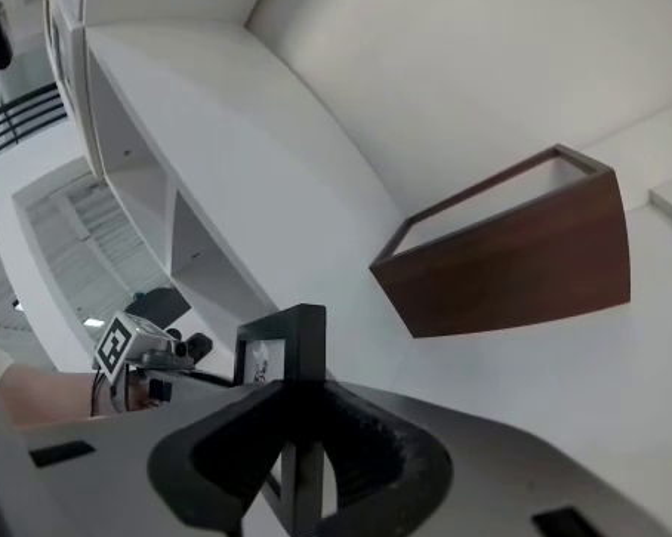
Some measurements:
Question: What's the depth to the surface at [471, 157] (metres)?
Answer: Looks like 0.231 m.

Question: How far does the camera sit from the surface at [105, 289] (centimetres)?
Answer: Maybe 266.1 cm.

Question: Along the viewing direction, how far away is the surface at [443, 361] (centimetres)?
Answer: About 18.7 cm.

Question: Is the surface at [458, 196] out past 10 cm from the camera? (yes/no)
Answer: Yes.

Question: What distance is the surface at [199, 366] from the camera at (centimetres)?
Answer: About 57.6 cm from the camera.

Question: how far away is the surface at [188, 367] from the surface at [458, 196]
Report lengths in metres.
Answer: The distance is about 0.391 m.

